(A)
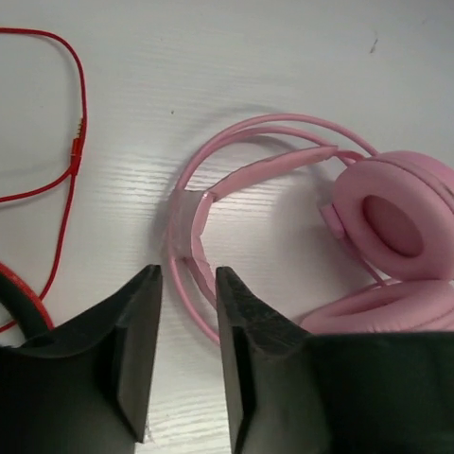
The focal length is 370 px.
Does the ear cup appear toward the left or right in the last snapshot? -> right
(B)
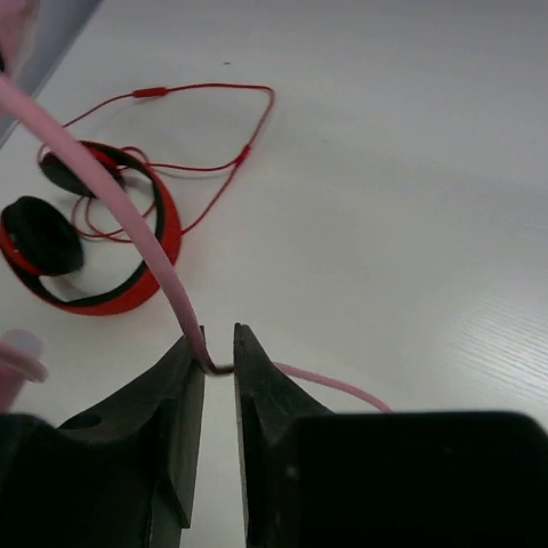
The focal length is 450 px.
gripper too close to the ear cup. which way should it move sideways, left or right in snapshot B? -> right
